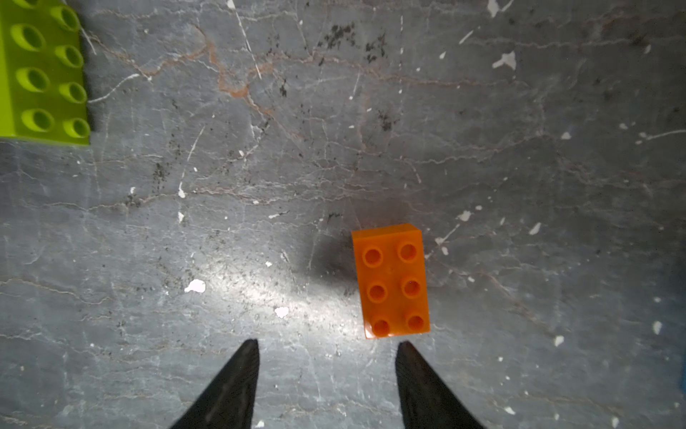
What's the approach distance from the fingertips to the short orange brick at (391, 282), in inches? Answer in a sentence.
Along the gripper's pointing direction, the short orange brick at (391, 282) lies ahead of the fingertips by 1.0 inches.
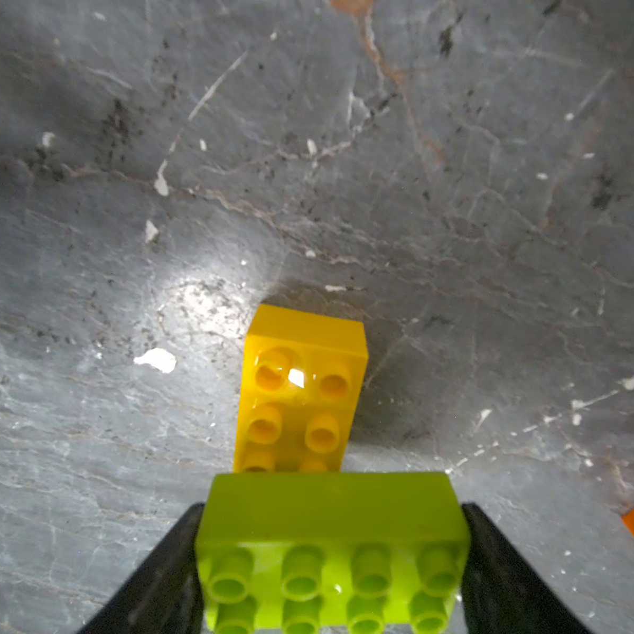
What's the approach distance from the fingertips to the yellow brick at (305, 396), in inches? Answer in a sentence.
Along the gripper's pointing direction, the yellow brick at (305, 396) lies ahead of the fingertips by 0.6 inches.
